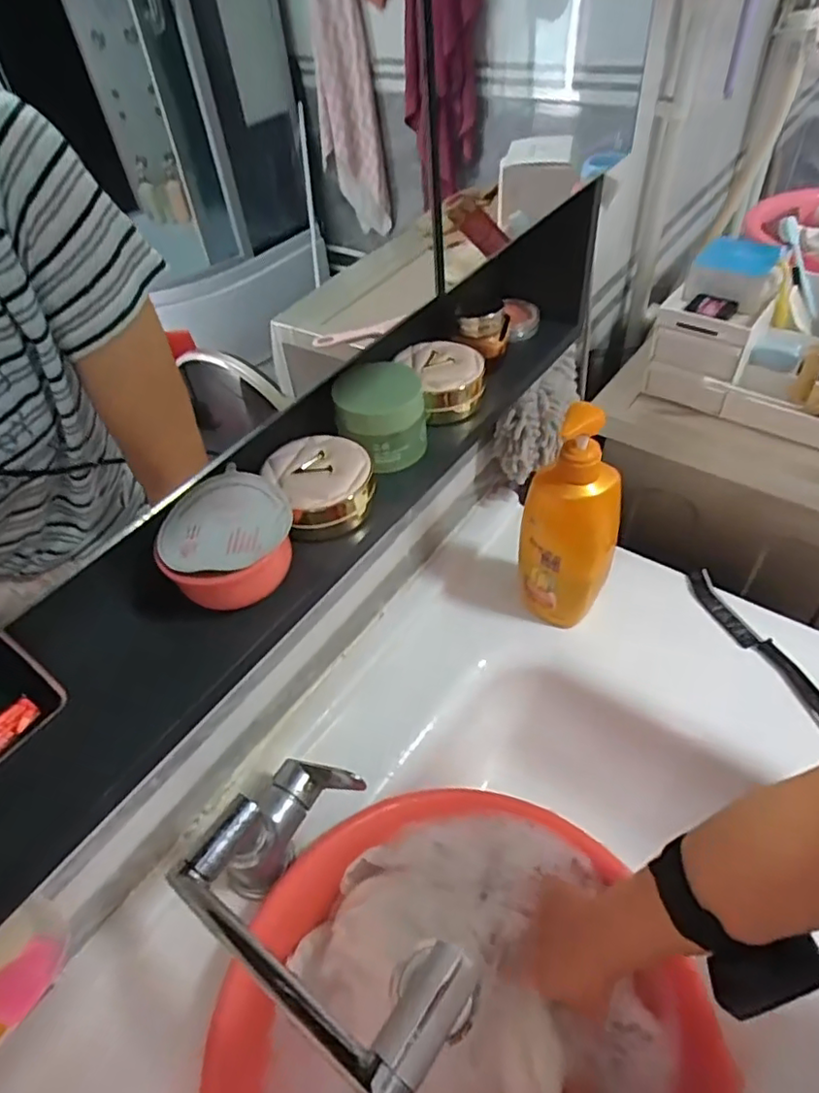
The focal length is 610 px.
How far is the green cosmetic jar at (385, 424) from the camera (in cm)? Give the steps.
Endpoints: (381, 361), (381, 474)
Physical size ~ 7.9 cm
Size in the image = 474 - 361 = 113 px
Depth = focal length * physical size / size in the image = 610 * 7.9 / 113 = 42.6 cm
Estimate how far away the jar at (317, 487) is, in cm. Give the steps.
Endpoints: (260, 472), (373, 472)
Physical size ~ 7.5 cm
Size in the image = 373 - 260 = 113 px
Depth = focal length * physical size / size in the image = 610 * 7.5 / 113 = 40.5 cm
